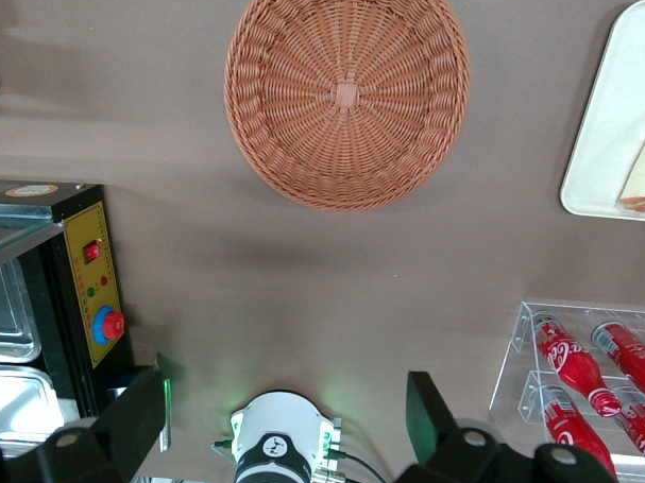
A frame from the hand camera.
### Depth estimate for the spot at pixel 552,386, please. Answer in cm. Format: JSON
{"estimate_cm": 59.3}

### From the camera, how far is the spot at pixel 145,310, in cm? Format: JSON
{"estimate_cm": 68.4}

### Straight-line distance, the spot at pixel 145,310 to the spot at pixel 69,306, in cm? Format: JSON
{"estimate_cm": 15.3}

